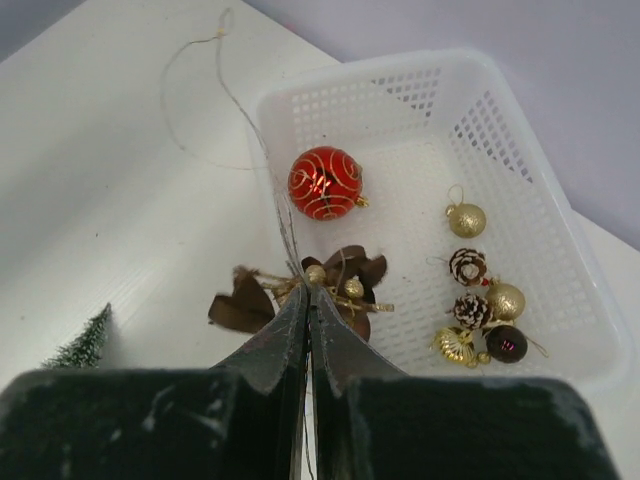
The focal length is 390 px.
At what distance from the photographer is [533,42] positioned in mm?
360

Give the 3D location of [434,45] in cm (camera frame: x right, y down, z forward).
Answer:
(12.7, -21.9, 43.0)

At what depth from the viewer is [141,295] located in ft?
1.37

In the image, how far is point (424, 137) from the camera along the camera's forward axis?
48.7cm

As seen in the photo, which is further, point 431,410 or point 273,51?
point 273,51

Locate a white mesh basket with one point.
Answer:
(600, 330)

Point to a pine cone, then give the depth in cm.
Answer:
[467, 266], 39.3 cm

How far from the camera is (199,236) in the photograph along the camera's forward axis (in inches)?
17.39

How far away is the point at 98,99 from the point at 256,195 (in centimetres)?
25.0

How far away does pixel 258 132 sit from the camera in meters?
0.37

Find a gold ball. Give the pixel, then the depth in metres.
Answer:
(466, 220), 0.418 metres

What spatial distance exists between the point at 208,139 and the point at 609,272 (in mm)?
496

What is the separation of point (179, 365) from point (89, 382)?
0.40 m

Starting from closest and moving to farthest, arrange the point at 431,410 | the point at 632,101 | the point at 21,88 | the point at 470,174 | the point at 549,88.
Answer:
1. the point at 431,410
2. the point at 632,101
3. the point at 549,88
4. the point at 470,174
5. the point at 21,88

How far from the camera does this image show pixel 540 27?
34.5 cm

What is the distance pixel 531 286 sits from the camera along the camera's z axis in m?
0.39

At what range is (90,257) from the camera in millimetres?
430

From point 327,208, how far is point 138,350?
0.794ft

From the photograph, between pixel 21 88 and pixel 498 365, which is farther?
pixel 21 88

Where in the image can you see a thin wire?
(182, 146)

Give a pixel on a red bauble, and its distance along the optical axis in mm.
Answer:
[325,183], 386 mm

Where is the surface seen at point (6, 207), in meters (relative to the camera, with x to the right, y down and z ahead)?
(-0.361, -0.041, 0.447)
